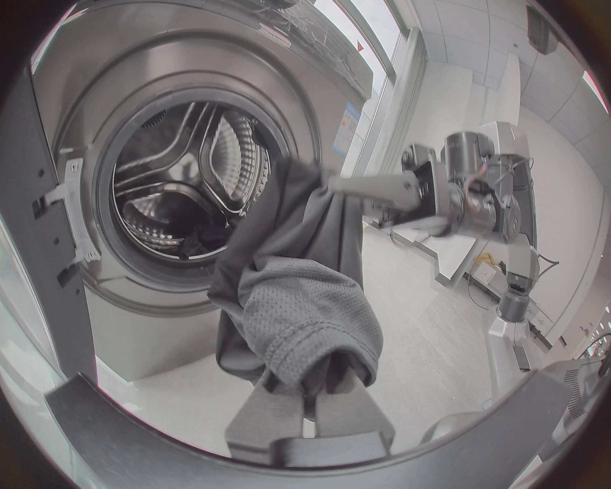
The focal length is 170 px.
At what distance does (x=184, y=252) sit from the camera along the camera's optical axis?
12.37 inches

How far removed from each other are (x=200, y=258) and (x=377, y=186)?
0.355 meters

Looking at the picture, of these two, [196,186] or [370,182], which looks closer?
[370,182]

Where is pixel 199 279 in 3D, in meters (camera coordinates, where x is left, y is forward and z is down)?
(0.198, 0.272, 0.064)

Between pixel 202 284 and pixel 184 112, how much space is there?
434 mm

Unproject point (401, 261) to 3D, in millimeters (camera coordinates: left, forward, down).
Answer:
(-1013, 1595, 180)

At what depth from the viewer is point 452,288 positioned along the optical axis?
125.0 cm

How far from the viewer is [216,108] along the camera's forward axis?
346 mm

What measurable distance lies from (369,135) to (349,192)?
213.8 centimetres

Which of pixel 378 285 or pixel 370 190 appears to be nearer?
pixel 370 190

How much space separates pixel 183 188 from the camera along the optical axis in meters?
0.396

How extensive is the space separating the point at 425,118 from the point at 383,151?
918 millimetres

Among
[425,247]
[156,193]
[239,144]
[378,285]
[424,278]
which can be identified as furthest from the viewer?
[425,247]

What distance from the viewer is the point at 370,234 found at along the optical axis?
2.118m

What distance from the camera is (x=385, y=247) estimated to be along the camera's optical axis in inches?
71.82

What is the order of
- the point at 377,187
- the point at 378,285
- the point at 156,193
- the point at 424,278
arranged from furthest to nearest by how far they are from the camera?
1. the point at 424,278
2. the point at 378,285
3. the point at 156,193
4. the point at 377,187

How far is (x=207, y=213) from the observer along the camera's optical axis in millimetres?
498

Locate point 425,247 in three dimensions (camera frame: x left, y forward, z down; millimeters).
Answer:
(-1814, 2156, 46)

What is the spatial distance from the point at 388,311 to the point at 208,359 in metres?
0.894

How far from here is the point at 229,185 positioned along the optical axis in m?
0.512

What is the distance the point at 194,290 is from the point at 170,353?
215mm

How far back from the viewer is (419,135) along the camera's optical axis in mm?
1635
